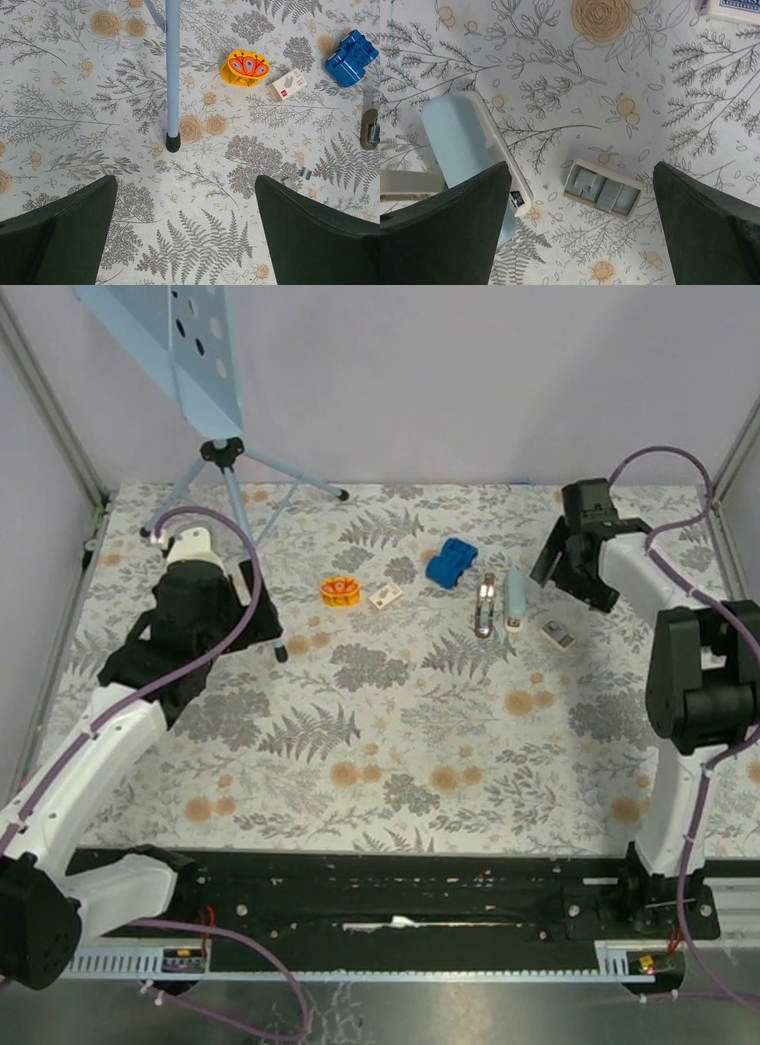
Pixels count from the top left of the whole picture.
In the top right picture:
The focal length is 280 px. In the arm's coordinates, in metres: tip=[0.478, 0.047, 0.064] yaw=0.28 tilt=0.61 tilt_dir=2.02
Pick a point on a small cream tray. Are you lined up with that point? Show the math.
Small cream tray: at (604, 192)
Where the gripper would land if lowered vertically: (591, 136)
Offset right in the image: about 0.011 m
Offset up in the image: about -0.039 m
Image right, in the arm's axes = (cos(yaw), sin(yaw)) = (cos(0.28), sin(0.28)) = (0.961, 0.276)
Image up, in the arm's axes = (-sin(yaw), cos(yaw)) = (-0.276, 0.961)
Move = offset right * image right + offset up * image up = 0.011 * (0.961, 0.276) + (-0.039) * (-0.276, 0.961) = (0.021, -0.034) m
Goal = tip + move = (0.478, 0.047) + (0.021, -0.034) = (0.499, 0.013) m
Distance to move = sqrt(0.021^2 + (-0.034)^2) = 0.040 m
Lined up (within 0.02 m)? 0.040 >= 0.02, so no
